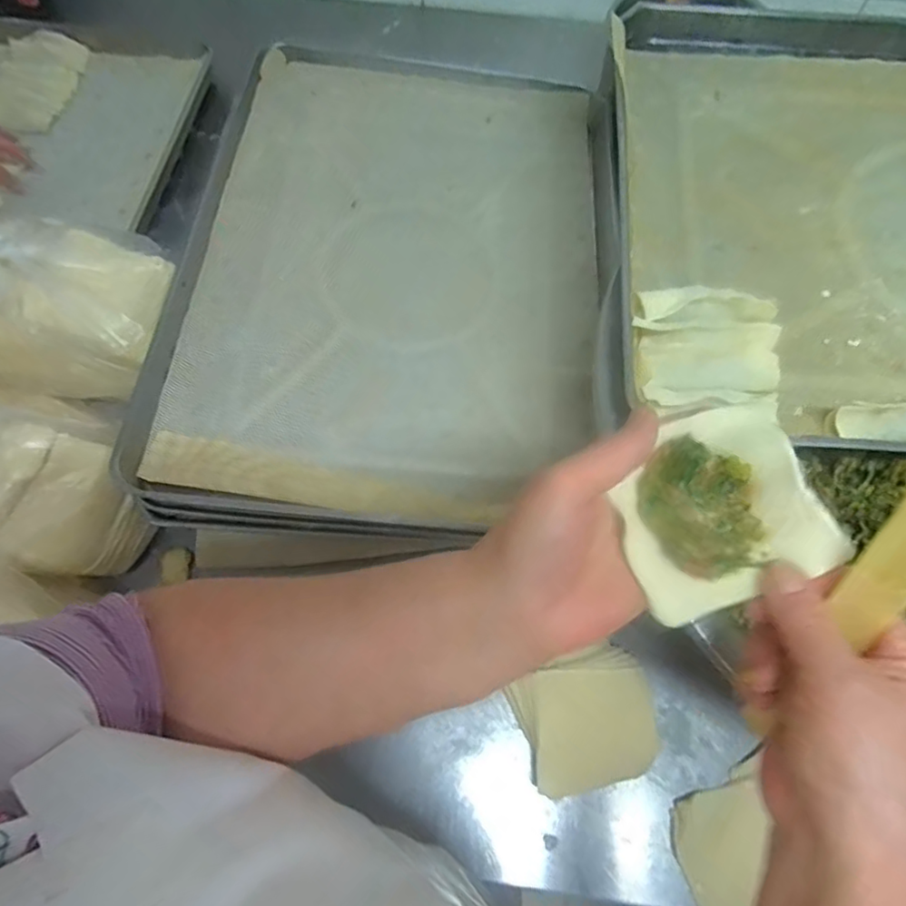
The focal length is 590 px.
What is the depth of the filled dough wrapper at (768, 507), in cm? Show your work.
Endpoints: (628, 566), (817, 496)
Physical size ≈ 9.6 cm
Size in the image = sqrt((817 - 628)^2 + (566 - 496)^2) = 202 px
Depth = focal length * physical size / size in the image = 590 * 9.6 / 202 = 28.0 cm
